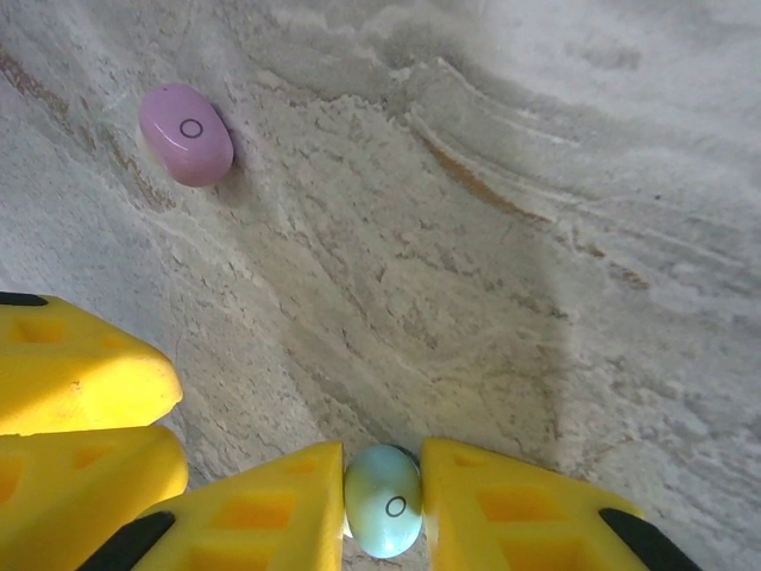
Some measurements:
Starting at the pale teal earbud in the picture, would you move down or up to reach the pink case located at (183,130)?
up

Pretend the robot grabs the pink case located at (183,130) and brings it to the pale teal earbud. Does the gripper carry it left or right in the frame?
right

Would the gripper, opening to 1 inch, be wide enough for the pink case located at (183,130)? Answer yes or no.
yes

